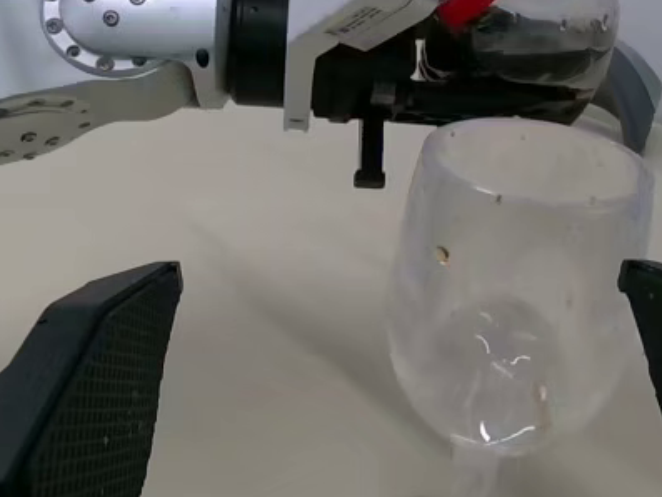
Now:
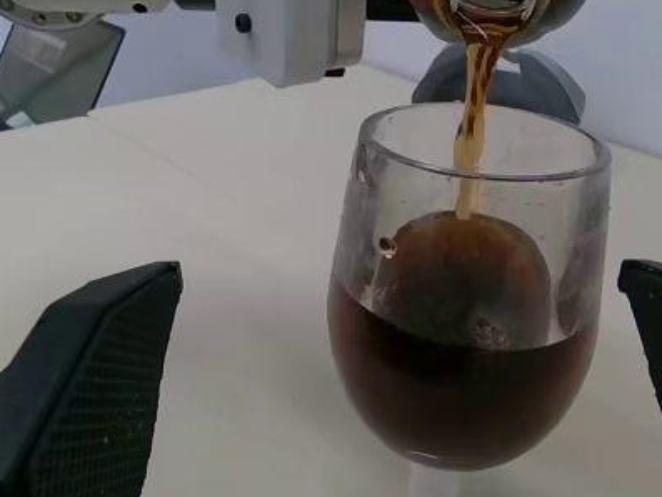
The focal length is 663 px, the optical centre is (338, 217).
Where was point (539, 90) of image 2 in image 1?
[613, 76]
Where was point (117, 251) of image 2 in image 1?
[198, 224]
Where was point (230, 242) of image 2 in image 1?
[301, 220]
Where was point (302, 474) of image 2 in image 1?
[358, 444]
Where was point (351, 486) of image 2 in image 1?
[400, 458]
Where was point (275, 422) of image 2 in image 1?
[336, 395]
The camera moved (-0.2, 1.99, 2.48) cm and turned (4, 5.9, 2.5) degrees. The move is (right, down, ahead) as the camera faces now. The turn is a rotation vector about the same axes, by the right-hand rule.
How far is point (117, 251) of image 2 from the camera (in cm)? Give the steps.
Match in image 1: (198, 224)
Lens distortion: small
With the camera's turn undone = (198, 224) rotated by (-4, -5.9, -2.5) degrees = (126, 279)
Shift in y = 279 − 251 = 28 px
Pixels from centre = 279 − 217 = 62 px
Depth = (focal length × move down − pixels from centre × move ahead) / shift = (663 × 1.99 − 62 × 2.48) / 28 = (1319.37 − 153.76) / 28 = 1165.61 / 28 = 41.6 cm
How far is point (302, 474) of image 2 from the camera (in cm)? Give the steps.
Match in image 1: (358, 444)
Lens distortion: small
With the camera's turn undone = (358, 444) rotated by (-4, -5.9, -2.5) degrees = (300, 498)
Shift in y = 498 − 474 = 24 px
Pixels from centre = 498 − 217 = 281 px
Depth = (focal length × move down − pixels from centre × move ahead) / shift = (663 × 1.99 − 281 × 2.48) / 24 = (1319.37 − 696.88) / 24 = 622.49 / 24 = 25.9 cm
